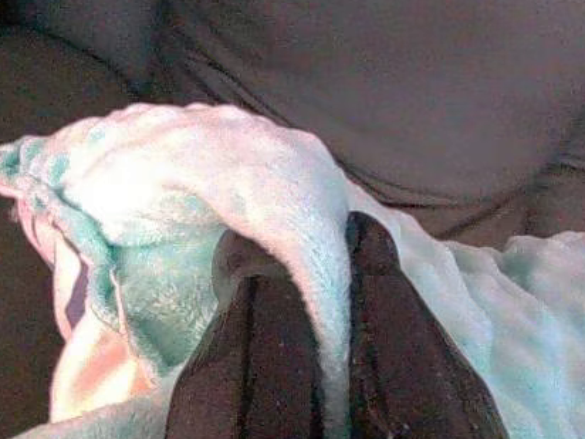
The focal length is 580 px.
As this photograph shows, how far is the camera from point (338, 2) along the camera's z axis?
551 mm

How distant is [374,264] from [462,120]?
60.2 cm

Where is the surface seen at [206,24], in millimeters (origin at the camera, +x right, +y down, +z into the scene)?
(-86, -193, 565)

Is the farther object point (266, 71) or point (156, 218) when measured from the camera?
point (266, 71)

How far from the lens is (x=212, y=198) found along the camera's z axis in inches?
3.96

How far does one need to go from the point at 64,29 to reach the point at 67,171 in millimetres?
520

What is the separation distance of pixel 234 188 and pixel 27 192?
7.6 cm

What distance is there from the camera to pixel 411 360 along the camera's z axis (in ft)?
0.223

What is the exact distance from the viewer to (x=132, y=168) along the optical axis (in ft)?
0.405

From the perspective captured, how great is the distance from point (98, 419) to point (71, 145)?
0.279 feet

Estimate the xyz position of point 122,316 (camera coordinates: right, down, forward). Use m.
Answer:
(-0.036, 0.020, 0.121)

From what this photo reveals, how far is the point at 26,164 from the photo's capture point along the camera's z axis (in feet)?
0.490

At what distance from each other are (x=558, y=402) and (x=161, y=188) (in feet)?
0.293

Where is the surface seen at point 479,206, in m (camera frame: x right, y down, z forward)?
(0.235, -0.017, 0.740)

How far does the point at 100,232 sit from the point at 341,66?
488 millimetres

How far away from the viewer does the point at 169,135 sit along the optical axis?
0.124m

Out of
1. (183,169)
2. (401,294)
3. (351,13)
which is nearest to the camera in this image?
(401,294)

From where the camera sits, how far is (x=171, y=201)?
0.117 metres

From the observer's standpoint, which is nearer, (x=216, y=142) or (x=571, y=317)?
(x=216, y=142)

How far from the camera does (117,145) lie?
133 mm

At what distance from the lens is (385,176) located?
2.151ft

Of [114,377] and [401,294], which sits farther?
[114,377]

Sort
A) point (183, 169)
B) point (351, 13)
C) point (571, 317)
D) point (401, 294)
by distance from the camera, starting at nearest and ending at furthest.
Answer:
point (401, 294) < point (183, 169) < point (571, 317) < point (351, 13)
